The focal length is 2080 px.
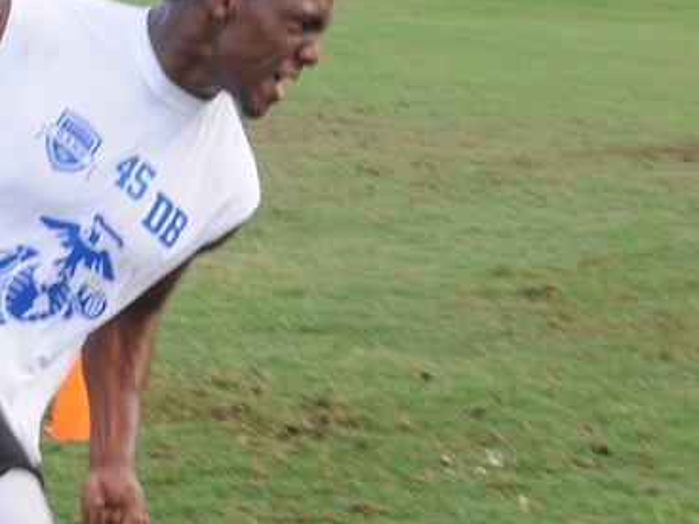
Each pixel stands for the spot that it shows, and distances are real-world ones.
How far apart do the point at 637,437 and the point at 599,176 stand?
5375 mm

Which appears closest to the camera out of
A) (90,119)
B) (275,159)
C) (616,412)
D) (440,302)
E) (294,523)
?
(90,119)

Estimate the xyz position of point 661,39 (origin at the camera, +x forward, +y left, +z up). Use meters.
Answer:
(19.89, -2.94, 2.09)

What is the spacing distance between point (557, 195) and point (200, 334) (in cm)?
380

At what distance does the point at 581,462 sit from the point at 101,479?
10.8 ft

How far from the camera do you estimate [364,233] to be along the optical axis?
1072 centimetres

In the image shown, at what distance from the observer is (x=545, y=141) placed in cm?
1378

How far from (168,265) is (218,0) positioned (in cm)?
51

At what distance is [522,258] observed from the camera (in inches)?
401

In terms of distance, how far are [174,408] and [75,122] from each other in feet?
13.2

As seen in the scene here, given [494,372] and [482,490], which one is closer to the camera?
[482,490]

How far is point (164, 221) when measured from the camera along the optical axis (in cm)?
366

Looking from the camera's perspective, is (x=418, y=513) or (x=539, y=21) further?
(x=539, y=21)

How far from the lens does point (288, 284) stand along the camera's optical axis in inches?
376

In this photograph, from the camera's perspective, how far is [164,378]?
25.9 feet

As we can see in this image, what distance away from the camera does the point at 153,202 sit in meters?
3.63

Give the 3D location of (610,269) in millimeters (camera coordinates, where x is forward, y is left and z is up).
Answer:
(9971, -1242, -39)

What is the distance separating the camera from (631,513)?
6.48 m

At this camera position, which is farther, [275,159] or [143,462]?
[275,159]

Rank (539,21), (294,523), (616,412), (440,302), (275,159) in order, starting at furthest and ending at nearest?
(539,21) → (275,159) → (440,302) → (616,412) → (294,523)

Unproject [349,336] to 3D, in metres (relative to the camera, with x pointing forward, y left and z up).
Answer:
(8.63, 0.00, -0.31)

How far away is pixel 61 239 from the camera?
3.58 m

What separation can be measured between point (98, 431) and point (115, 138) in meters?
0.73
